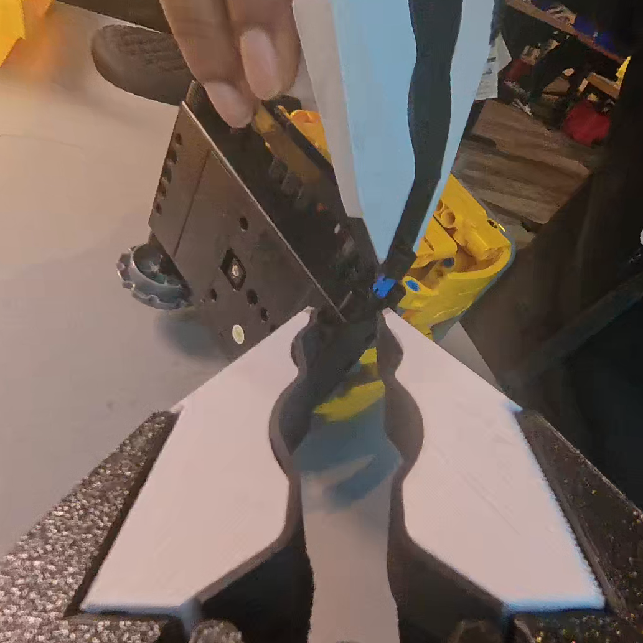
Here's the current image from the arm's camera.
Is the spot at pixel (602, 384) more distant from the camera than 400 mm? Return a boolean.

false

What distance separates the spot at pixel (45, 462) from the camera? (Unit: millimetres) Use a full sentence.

The distance from the camera to the spot at pixel (45, 462) is 183 mm.

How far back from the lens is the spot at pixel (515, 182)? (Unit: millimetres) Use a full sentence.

The depth of the spot at pixel (515, 182) is 3115 mm.

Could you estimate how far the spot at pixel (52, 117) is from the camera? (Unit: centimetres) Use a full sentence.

Measured from the camera, the spot at pixel (52, 117) is 37.9 cm away.

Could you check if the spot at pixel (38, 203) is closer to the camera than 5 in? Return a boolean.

false

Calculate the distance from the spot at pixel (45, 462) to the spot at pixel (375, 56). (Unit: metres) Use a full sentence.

The distance from the spot at pixel (45, 462) to the spot at pixel (375, 56) is 0.169 m.

